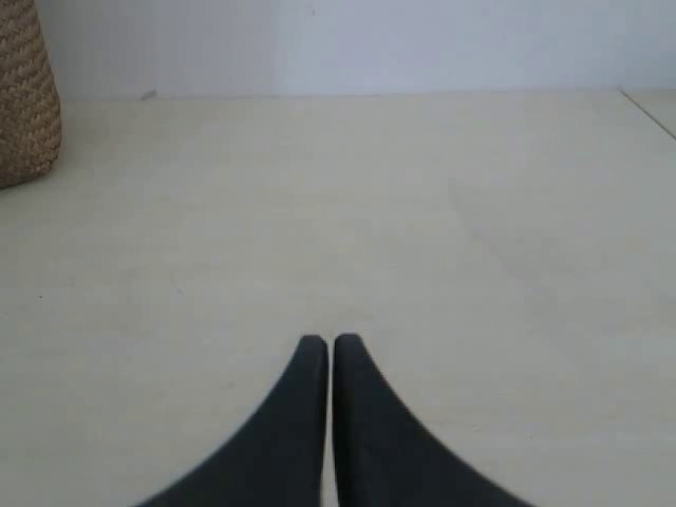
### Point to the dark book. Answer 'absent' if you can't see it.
absent

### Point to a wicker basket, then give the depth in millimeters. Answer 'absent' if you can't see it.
(22, 100), 465 millimeters

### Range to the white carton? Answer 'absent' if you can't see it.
absent

